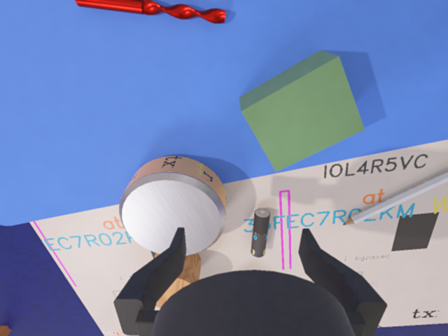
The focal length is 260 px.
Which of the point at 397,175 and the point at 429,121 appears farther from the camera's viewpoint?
the point at 397,175

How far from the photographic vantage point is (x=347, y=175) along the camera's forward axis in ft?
0.726

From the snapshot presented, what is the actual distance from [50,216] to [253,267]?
0.209 metres

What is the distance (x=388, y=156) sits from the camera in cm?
21.2

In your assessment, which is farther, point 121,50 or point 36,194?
point 36,194

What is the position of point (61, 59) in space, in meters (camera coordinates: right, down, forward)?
(-0.112, -0.075, 0.179)

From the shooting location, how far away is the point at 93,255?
0.899 feet

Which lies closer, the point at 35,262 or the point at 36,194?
the point at 36,194

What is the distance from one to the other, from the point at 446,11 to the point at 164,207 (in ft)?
0.744

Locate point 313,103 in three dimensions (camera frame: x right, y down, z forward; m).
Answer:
(0.054, -0.039, 0.157)

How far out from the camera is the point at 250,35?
17.0 centimetres

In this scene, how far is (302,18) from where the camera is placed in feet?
0.540

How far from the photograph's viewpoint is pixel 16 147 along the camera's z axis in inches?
8.37

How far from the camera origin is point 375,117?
0.642 feet

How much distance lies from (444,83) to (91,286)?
1.259 feet

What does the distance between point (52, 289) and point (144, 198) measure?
1.527 m

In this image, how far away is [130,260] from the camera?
277 mm
